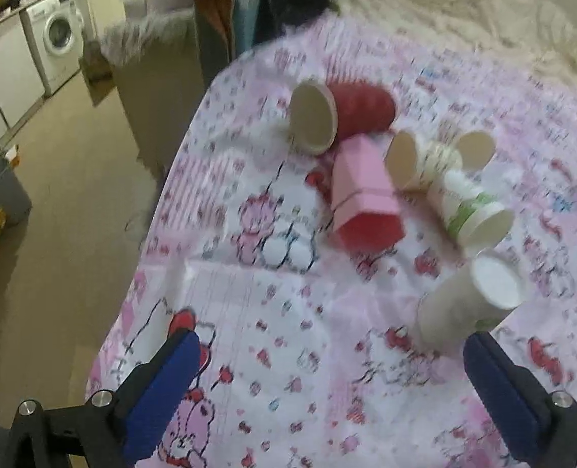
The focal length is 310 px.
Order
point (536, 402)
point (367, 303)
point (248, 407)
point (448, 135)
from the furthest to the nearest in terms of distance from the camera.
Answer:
point (448, 135)
point (367, 303)
point (248, 407)
point (536, 402)

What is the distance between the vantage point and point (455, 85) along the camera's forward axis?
524mm

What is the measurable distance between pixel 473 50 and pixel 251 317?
1.022 m

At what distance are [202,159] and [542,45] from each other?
147.8 cm

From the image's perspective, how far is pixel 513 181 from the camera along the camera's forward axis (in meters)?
0.372

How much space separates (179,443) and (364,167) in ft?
0.938

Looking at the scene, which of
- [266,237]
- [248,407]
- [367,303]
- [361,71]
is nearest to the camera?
[248,407]

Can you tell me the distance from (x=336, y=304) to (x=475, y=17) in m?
1.422

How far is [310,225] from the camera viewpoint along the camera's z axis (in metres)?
0.307

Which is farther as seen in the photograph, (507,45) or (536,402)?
(507,45)

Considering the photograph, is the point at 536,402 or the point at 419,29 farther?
the point at 419,29

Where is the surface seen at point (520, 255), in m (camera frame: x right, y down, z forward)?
(0.270, 0.024, 0.295)

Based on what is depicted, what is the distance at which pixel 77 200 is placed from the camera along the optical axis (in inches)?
41.86

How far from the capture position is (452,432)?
18.0 centimetres

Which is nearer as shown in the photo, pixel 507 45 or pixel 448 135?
pixel 448 135

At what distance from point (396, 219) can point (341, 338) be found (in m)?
0.113

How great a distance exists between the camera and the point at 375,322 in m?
0.252

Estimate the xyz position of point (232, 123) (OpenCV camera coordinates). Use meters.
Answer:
(-0.077, -0.147, 0.398)

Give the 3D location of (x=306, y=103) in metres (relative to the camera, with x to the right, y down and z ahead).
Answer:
(0.017, -0.151, 0.341)

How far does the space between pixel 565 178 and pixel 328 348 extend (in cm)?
49.7

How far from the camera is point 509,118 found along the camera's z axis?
0.468 m

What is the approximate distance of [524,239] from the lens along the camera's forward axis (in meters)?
0.310

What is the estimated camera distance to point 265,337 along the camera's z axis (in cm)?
23.6
